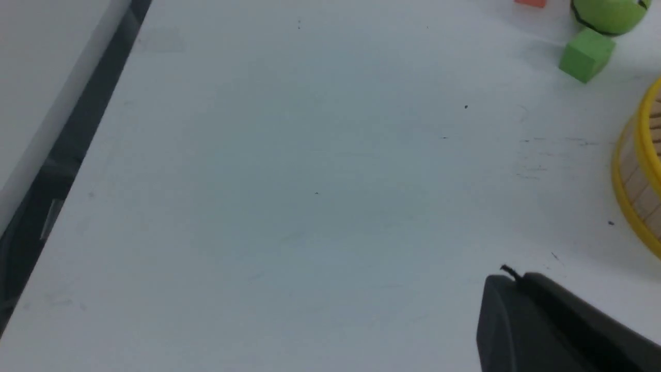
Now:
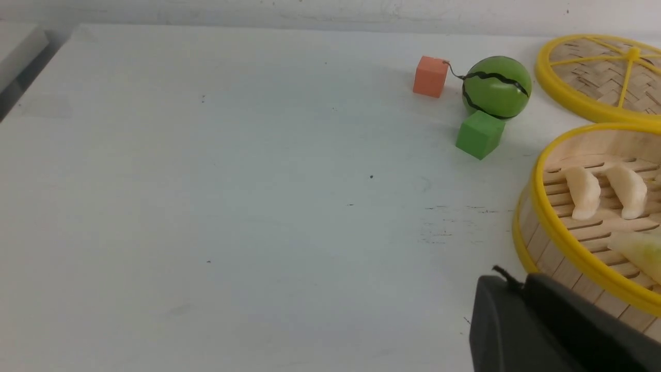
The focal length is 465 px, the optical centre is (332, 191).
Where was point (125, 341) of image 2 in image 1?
[255, 261]
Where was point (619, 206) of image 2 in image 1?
out of view
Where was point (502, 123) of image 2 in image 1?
[612, 42]
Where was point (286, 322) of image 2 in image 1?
[385, 250]
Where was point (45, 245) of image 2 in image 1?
[182, 177]
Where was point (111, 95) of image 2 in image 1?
[215, 26]
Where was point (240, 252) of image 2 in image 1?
[343, 186]
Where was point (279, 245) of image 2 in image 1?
[377, 179]
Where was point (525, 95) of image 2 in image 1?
[643, 7]
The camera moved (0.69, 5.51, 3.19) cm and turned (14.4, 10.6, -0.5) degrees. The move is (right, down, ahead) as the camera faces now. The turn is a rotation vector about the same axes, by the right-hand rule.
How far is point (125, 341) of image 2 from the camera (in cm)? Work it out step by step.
In image 1: (255, 261)
Lens distortion: small
Corrected for the turn = (255, 261) rotated by (-14.4, -10.6, 0.5) degrees = (151, 394)
Shift in y = 394 - 341 = 53 px
Pixels from centre = 394 - 191 = 203 px
Depth = (focal length × move down - pixels from centre × move ahead) / shift = (465 × 5.51 - 203 × 3.19) / 53 = (2562.15 - 647.57) / 53 = 1914.58 / 53 = 36.1 cm
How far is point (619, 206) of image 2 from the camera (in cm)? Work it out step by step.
In image 1: out of view, so can't triangulate
Depth ≈ 42.7 cm
